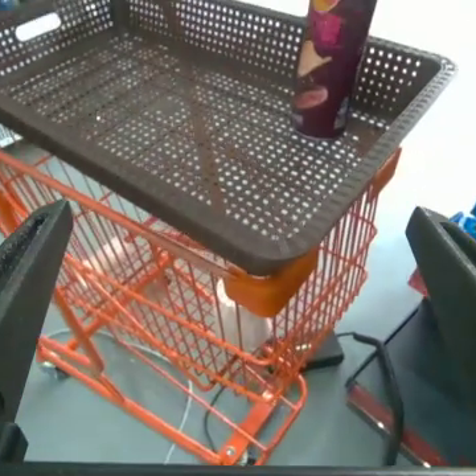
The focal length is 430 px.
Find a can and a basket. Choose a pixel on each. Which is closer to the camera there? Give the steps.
Can: pixel (331, 66), depth ≈ 41.6 cm
Basket: pixel (220, 238), depth ≈ 31.2 cm
Comparison: 31.2 < 41.6
Answer: basket
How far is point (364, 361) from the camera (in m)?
1.092
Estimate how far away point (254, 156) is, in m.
0.476
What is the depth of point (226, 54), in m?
0.612
